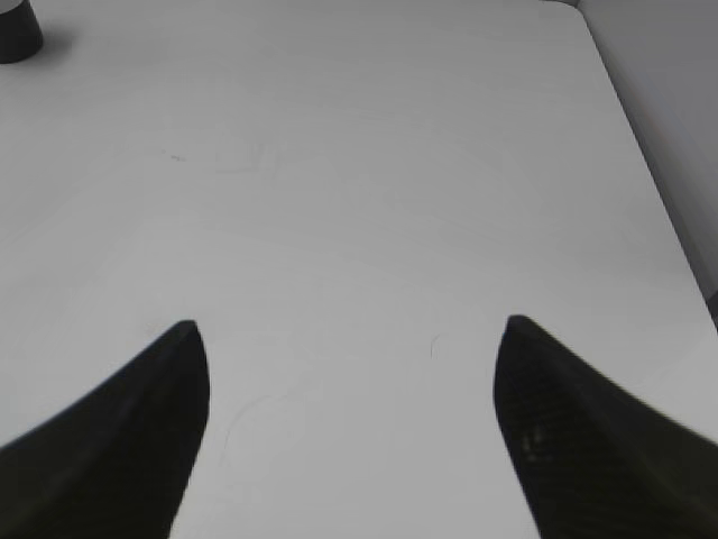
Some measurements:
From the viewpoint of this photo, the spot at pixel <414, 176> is 46.1 cm away.
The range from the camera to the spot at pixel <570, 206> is 45.4 cm.
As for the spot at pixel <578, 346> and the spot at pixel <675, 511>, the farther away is the spot at pixel <578, 346>.
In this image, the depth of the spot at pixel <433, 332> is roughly 37.4 cm.
